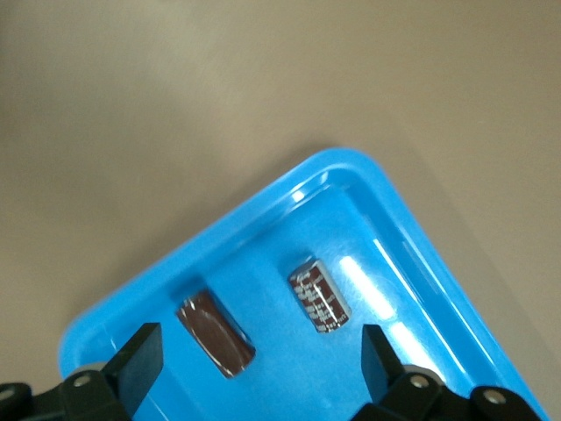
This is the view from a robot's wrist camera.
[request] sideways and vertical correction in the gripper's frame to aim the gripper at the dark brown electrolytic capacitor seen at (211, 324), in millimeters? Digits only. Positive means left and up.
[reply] (39, -20)
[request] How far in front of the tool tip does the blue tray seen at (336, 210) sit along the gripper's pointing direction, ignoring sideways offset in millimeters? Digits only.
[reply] 105
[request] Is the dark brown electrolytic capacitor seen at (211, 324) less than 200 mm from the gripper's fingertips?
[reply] Yes
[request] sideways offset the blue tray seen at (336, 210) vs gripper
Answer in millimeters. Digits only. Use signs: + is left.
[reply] -51
